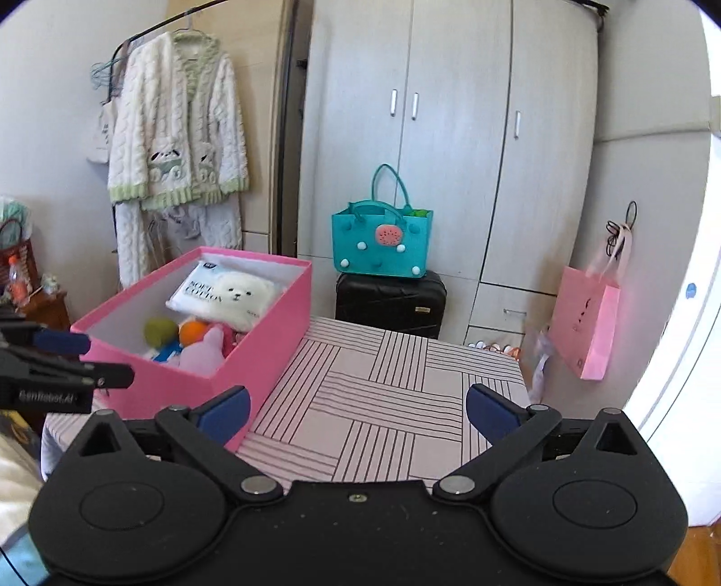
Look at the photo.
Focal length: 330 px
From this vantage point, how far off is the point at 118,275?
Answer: Somewhere near 128.7 centimeters.
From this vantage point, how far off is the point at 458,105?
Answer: Somewhere near 92.1 centimeters.
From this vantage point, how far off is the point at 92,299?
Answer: Somewhere near 127.1 centimeters.
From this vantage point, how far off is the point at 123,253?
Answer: Somewhere near 91.7 centimeters.
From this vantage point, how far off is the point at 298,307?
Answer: Somewhere near 44.6 centimeters.
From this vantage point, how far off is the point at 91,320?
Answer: Somewhere near 29.4 centimeters.
